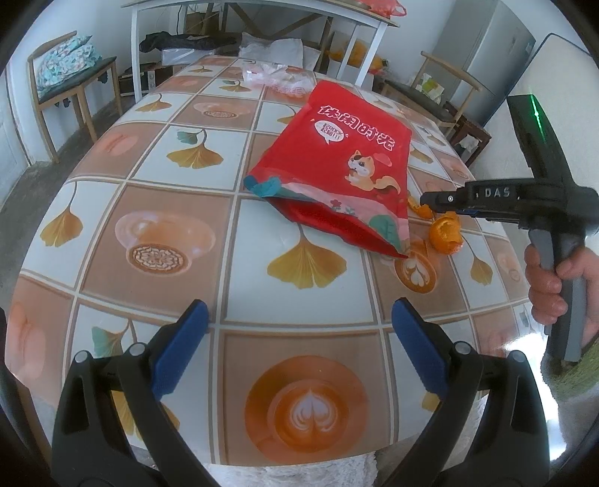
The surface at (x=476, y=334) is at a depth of 5.4 in.
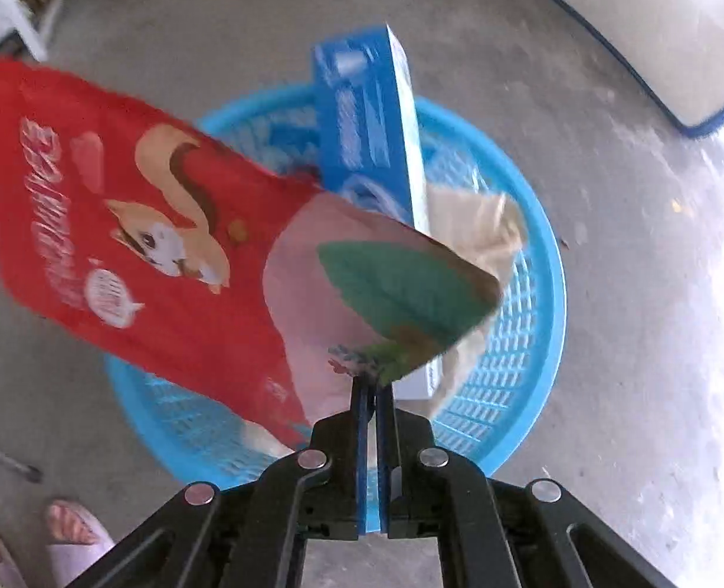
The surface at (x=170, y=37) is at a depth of 18.5 in.
